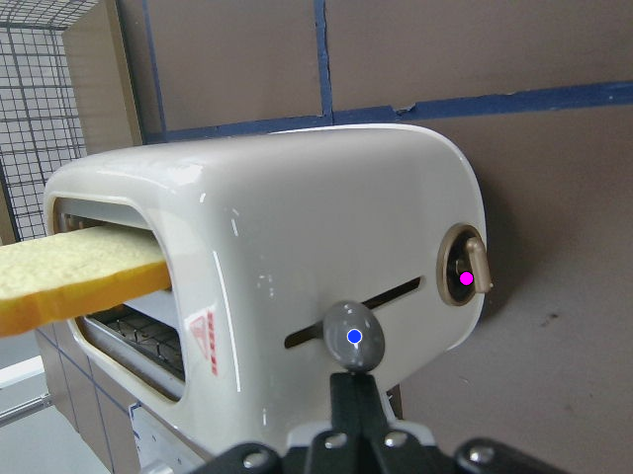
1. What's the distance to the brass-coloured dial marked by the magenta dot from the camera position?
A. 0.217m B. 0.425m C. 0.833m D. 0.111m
A
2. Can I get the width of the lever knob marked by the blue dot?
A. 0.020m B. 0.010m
A
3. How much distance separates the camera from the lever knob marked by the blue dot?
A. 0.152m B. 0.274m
A
